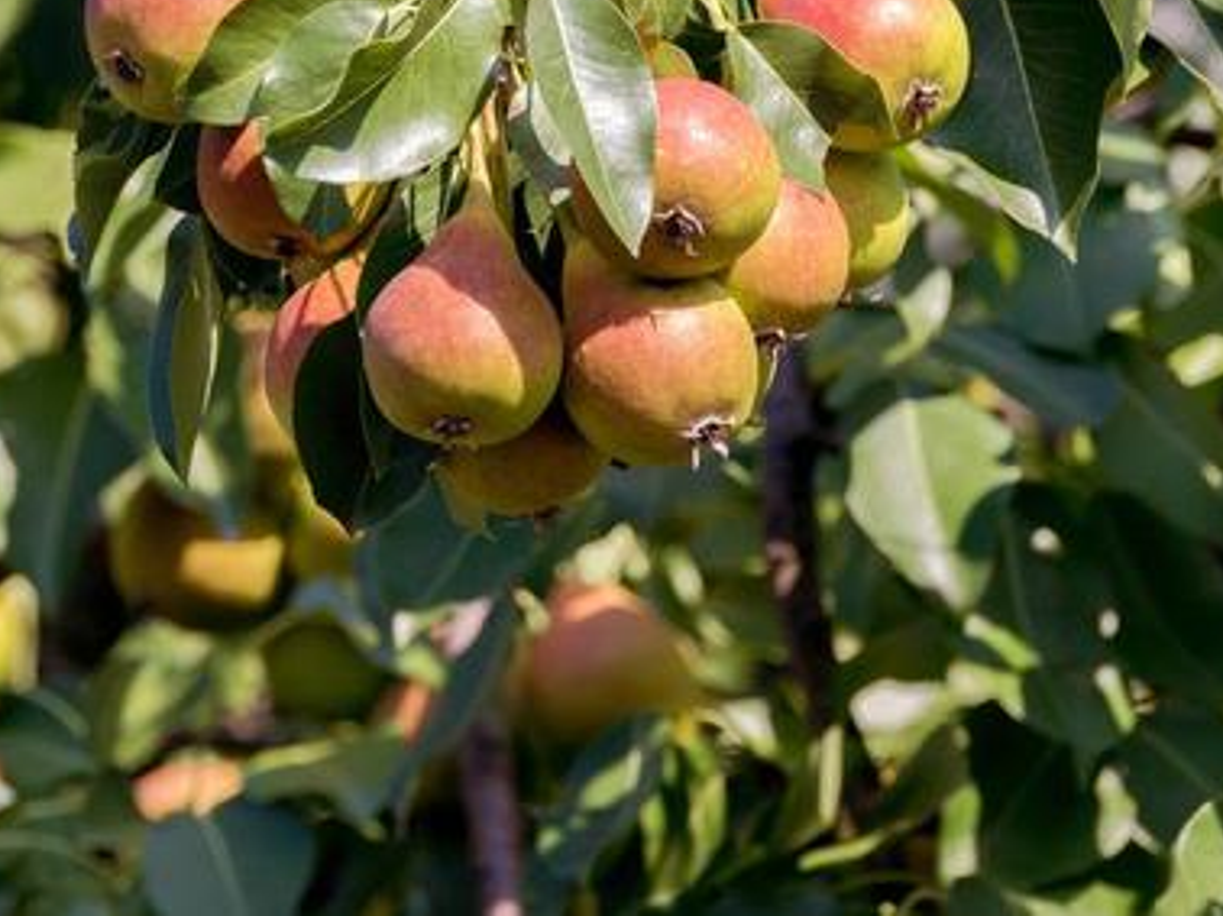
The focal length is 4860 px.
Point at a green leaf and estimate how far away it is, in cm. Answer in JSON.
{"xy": [1036, 85], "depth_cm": 147.9}
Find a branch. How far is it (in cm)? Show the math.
Location: (794, 529)
Edge pixels: (778, 341), (816, 729)
Size in pixels = sqrt((816 - 778)^2 + (729 - 341)^2) = 390 px
Physical size: about 15.8 cm
Depth = focal length * physical size / size in pixels = 4860 * 15.8 / 390 = 196.9 cm
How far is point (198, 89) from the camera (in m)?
1.368
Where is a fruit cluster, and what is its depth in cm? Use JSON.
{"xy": [706, 166], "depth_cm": 131.5}
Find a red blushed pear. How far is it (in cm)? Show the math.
Location: (464, 338)
Edge pixels: (454, 445), (477, 189)
Size in pixels = sqrt((477 - 454)^2 + (445 - 189)^2) = 257 px
Physical size: about 7.1 cm
Depth = focal length * physical size / size in pixels = 4860 * 7.1 / 257 = 134.3 cm
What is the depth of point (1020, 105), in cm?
147.8
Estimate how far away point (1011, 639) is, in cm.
186.4
